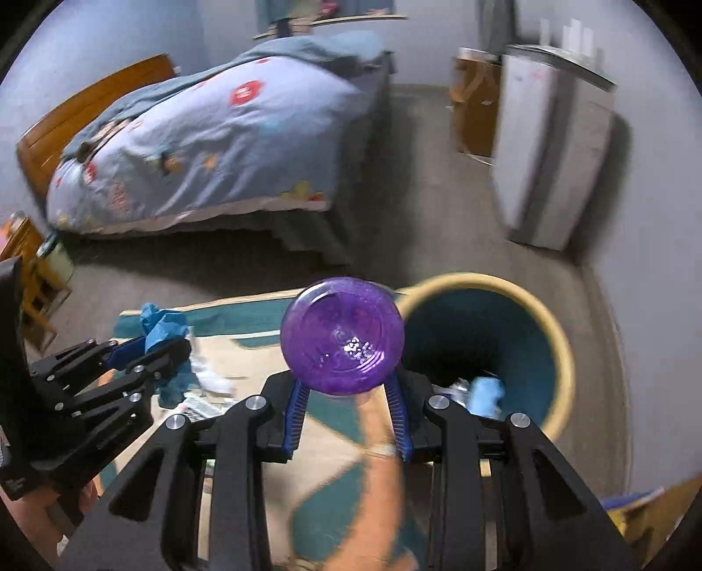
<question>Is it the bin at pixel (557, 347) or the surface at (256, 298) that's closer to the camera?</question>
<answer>The bin at pixel (557, 347).</answer>
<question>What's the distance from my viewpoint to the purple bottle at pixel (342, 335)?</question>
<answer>8.9 centimetres.</answer>
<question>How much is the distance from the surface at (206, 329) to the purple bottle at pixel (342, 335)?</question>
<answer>36.2 centimetres.</answer>
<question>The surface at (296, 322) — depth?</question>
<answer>8.7 centimetres.</answer>
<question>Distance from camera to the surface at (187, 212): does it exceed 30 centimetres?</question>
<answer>Yes.</answer>
